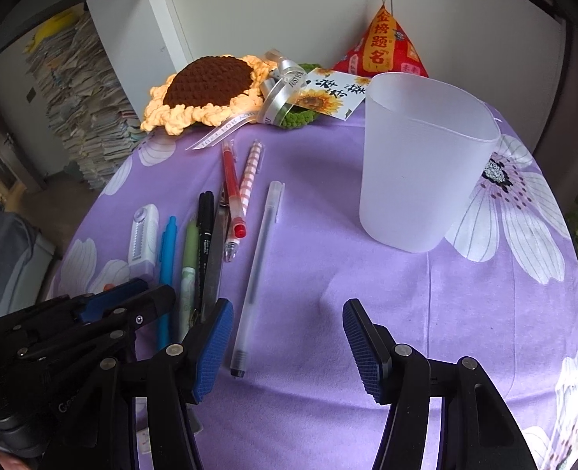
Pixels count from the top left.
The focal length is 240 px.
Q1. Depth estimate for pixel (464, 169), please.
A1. 8.3 centimeters

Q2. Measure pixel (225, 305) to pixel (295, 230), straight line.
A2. 8.0 centimeters

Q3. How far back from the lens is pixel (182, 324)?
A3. 13.4 centimeters

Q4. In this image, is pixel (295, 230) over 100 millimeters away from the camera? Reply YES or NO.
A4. YES

